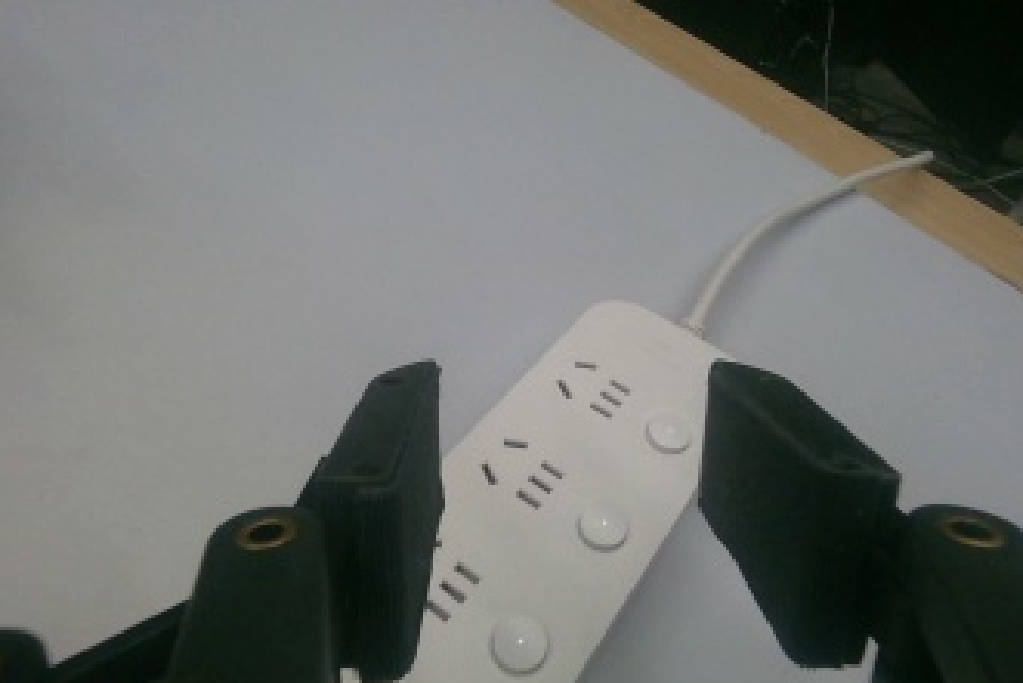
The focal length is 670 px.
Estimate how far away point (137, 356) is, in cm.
25.2
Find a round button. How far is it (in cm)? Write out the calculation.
Pixel: (520, 644)
Edges: (492, 644), (548, 644)
Size in pixels = 548 - 492 = 56 px
Real size ≈ 1.4 cm
Depth = focal length * real size / size in pixels = 670 * 1.4 / 56 = 16.7 cm
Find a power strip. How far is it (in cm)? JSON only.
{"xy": [570, 474], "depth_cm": 20.6}
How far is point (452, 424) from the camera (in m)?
0.25
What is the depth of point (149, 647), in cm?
6.4
